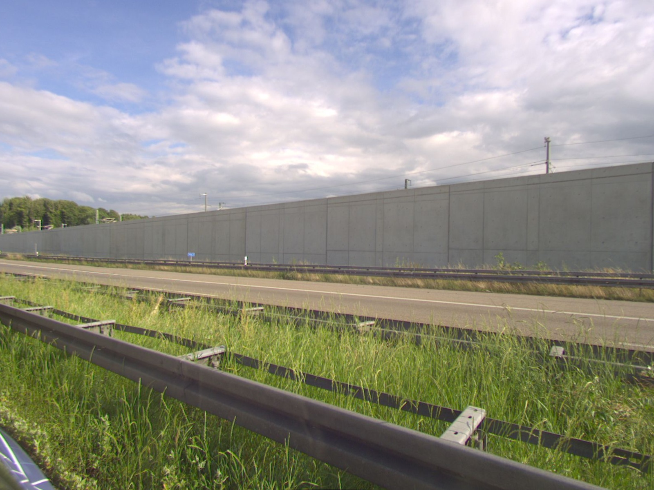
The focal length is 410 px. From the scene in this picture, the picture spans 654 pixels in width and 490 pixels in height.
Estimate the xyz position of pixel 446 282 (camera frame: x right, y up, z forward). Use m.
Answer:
(5.61, -1.73, 19.11)

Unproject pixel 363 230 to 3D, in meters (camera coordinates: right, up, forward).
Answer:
(2.68, 1.03, 29.47)

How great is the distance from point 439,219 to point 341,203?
315 inches

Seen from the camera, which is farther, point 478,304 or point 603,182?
point 603,182

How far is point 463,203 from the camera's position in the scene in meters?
24.8

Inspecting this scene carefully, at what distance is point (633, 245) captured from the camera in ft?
63.6

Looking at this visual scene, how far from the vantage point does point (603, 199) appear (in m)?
20.2

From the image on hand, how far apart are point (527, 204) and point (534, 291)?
7644 millimetres

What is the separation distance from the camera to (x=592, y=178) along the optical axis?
20.5m

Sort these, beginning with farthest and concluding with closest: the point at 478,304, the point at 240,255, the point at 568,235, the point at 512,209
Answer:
the point at 240,255, the point at 512,209, the point at 568,235, the point at 478,304

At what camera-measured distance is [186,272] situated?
32898mm

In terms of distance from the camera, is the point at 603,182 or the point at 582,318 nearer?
the point at 582,318

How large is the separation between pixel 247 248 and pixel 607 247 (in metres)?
27.8

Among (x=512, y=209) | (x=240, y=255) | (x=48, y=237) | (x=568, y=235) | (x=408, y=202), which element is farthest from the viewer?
(x=48, y=237)

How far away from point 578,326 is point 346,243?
22129mm

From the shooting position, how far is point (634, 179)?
19394 mm

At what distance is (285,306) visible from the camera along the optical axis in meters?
11.9

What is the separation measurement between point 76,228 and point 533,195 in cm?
6765

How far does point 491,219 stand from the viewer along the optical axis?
23662 mm

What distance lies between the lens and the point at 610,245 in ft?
65.5

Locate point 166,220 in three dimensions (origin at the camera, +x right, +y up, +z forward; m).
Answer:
(-18.75, 2.75, 47.66)

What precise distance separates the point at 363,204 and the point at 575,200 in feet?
43.7

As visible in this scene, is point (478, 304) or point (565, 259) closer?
point (478, 304)
